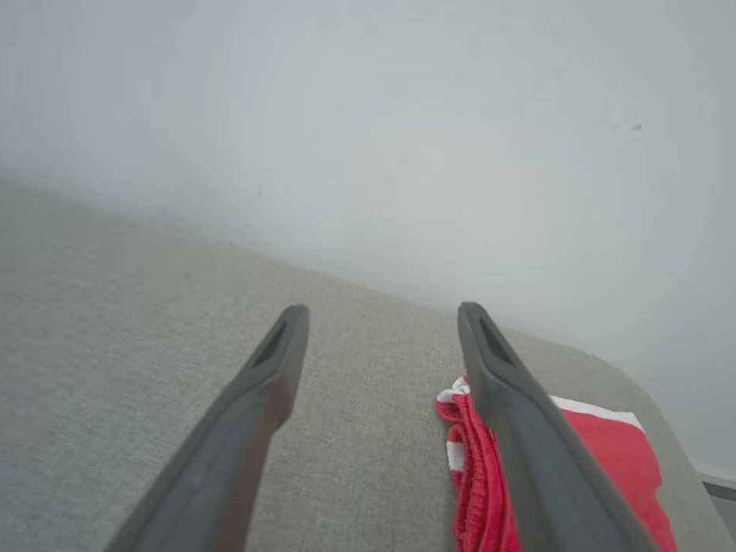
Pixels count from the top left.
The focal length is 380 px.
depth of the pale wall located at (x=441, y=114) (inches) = 16
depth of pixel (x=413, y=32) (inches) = 15
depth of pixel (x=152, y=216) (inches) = 21
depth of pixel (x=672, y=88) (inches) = 14
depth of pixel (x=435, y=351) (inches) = 12
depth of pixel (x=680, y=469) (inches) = 11
